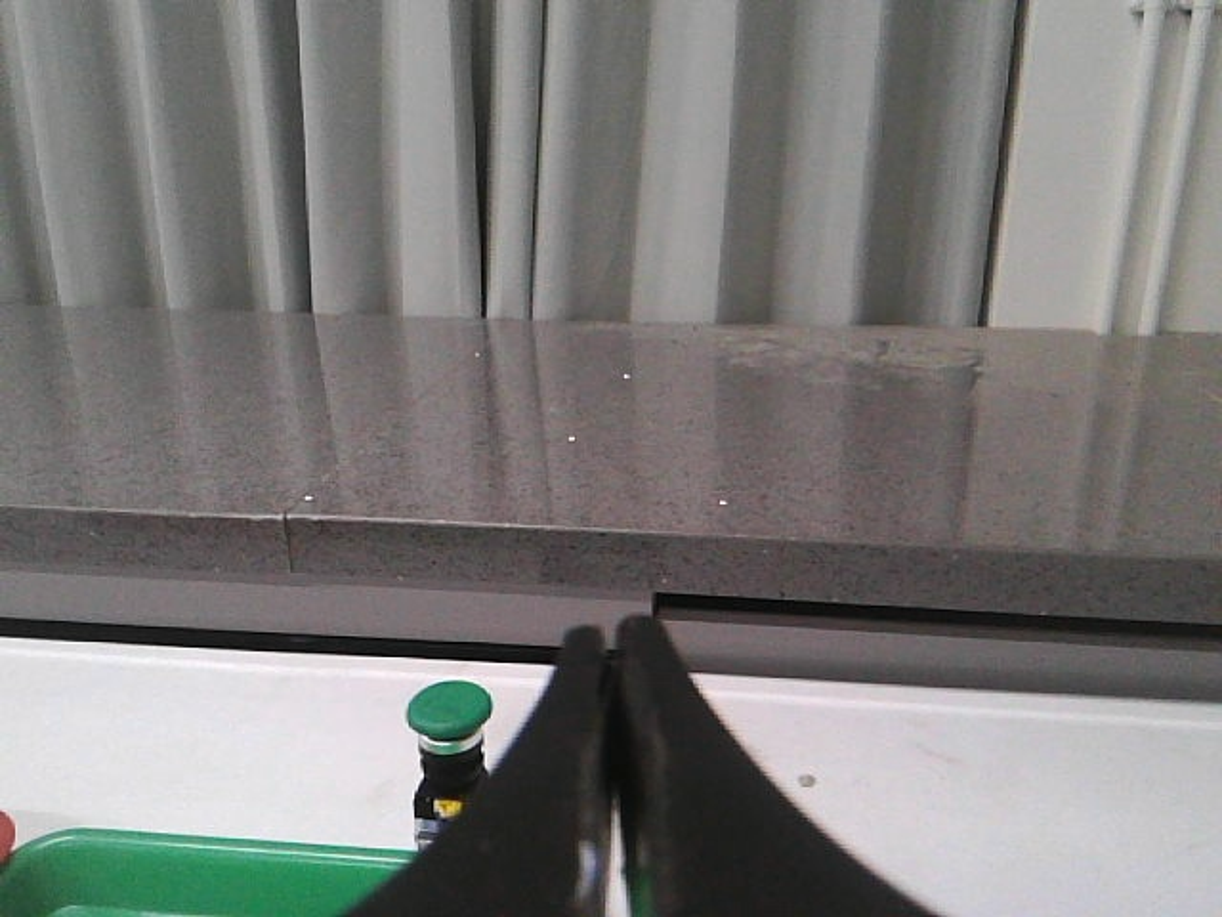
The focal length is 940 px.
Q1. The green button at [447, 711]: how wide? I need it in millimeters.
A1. 37 mm

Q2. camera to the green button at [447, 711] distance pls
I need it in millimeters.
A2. 419 mm

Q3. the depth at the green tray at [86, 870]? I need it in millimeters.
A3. 412 mm

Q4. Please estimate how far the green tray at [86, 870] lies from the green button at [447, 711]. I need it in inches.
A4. 6.7 in

